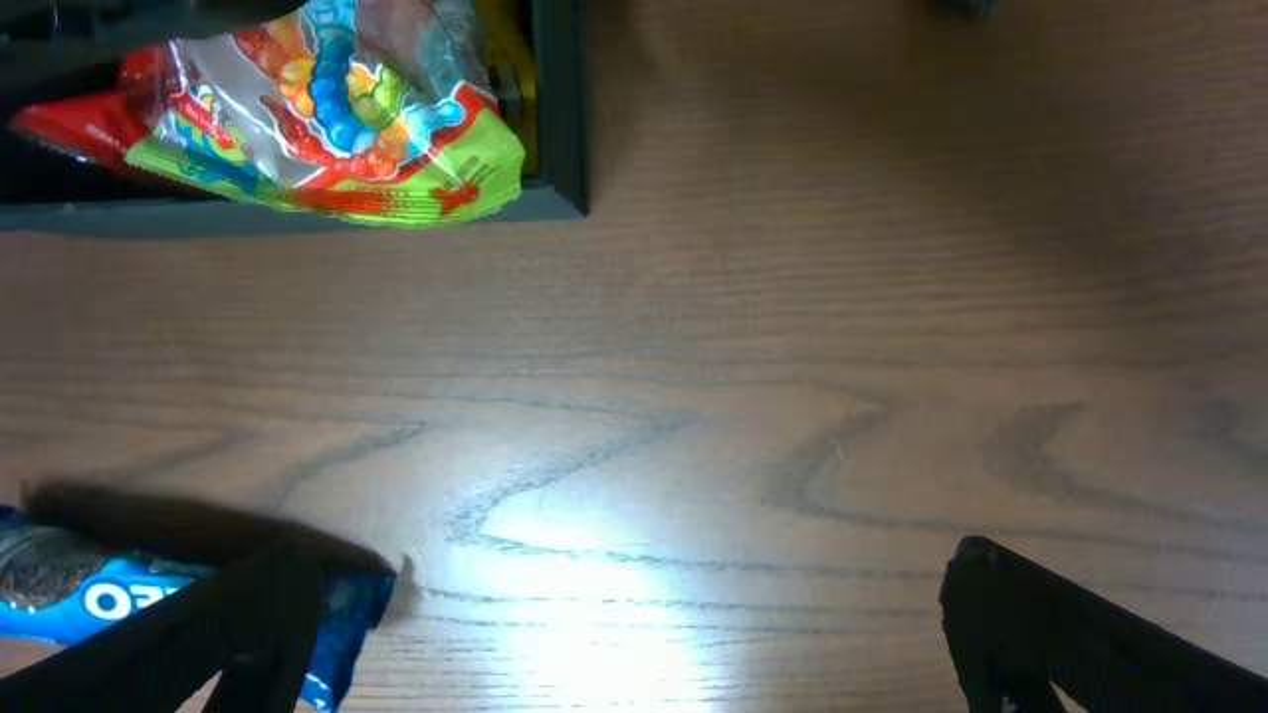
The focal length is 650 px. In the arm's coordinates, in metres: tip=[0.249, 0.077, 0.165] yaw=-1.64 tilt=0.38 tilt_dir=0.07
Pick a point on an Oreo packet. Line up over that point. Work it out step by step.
Oreo packet: pixel (76, 583)
Going straight down, the gripper lands at: (653, 416)
Error right in the picture ≈ -0.228 m
Error up in the picture ≈ -0.066 m
Picture right, in the arm's axes = (cos(yaw), sin(yaw)) = (cos(-1.64), sin(-1.64)) = (-0.069, -0.998)
Picture up, in the arm's axes = (-sin(yaw), cos(yaw)) = (0.998, -0.069)
Move = error right · picture right + error up · picture up = -0.228 · (-0.069, -0.998) + (-0.066) · (0.998, -0.069) = (-0.050, 0.232) m
New position = tip + move = (0.249, 0.077) + (-0.050, 0.232) = (0.199, 0.309) m
Distance to move = √((-0.050)² + 0.232²) = 0.237 m
Lined up before moving (within 0.02 m)? 0.237 ≥ 0.02, so no
